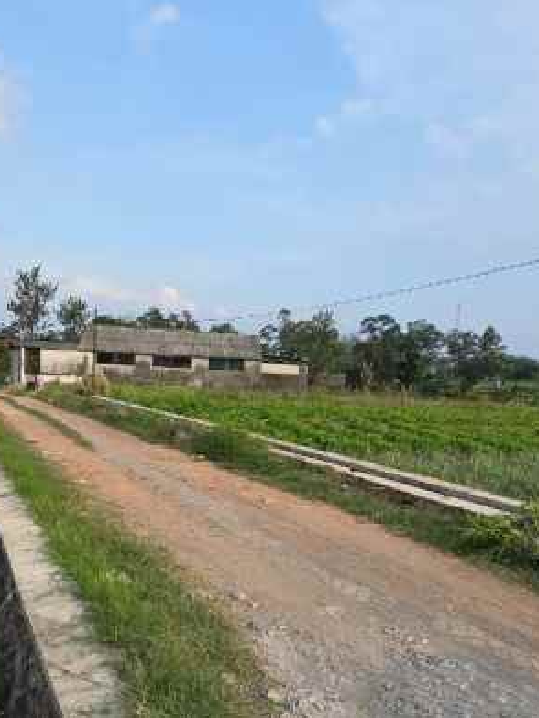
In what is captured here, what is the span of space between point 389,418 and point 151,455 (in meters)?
11.8

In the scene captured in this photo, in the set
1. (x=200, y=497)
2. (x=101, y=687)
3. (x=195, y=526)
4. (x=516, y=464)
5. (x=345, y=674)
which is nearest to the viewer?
(x=101, y=687)

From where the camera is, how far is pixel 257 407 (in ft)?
82.5

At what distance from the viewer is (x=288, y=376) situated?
4484 cm

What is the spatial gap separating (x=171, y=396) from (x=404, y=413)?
1045 centimetres

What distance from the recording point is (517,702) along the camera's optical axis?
347 cm

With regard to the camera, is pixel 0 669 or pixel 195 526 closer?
pixel 0 669

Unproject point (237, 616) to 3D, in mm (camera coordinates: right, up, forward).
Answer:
(-239, -1921, 4426)

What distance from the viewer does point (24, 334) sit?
5975 cm

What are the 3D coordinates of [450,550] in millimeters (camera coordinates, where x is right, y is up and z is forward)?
(1938, -2102, 6559)

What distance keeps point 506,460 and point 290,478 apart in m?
4.63

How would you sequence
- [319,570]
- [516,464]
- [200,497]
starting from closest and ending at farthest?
[319,570]
[200,497]
[516,464]

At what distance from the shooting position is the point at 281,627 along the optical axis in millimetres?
4309

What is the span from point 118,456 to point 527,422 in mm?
18561

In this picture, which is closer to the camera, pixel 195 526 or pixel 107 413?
pixel 195 526

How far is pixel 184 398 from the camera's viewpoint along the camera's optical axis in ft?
92.1

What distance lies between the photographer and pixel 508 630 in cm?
453

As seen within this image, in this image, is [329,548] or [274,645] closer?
[274,645]

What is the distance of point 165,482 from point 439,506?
4.26 m

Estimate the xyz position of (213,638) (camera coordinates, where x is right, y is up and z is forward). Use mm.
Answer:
(-353, -1775, 3759)

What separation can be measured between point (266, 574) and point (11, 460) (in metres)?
5.67

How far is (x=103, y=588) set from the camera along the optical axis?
415cm

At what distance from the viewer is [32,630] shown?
3616mm
